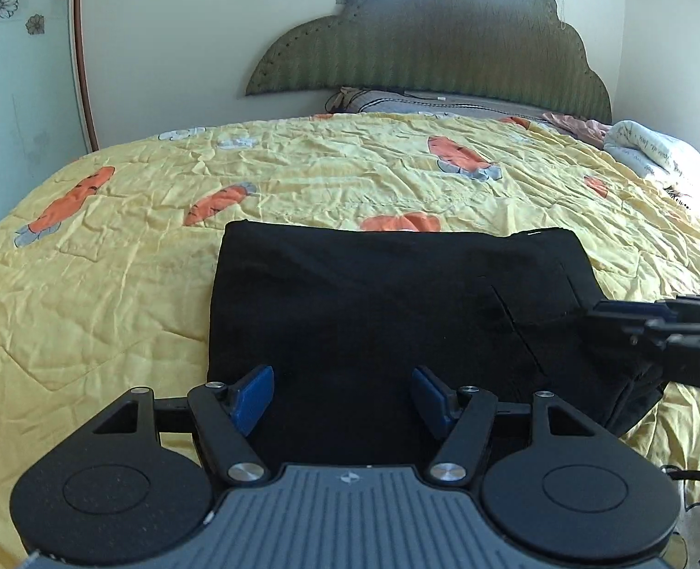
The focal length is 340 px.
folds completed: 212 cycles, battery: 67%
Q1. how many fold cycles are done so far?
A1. 212 fold cycles have been completed.

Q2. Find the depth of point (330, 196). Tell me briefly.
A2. Maybe 35.7 centimetres.

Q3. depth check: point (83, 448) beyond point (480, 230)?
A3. nope

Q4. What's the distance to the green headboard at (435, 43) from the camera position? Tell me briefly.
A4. Around 120.2 centimetres.

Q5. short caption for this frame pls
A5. Black cloth on a bed

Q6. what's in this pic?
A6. A gripper with dark jaws and blue tips is in front of a black piece of fabric lying on a bed with a yellow patterned cover and a scalloped headboard.

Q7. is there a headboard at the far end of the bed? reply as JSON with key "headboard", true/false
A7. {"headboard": true}

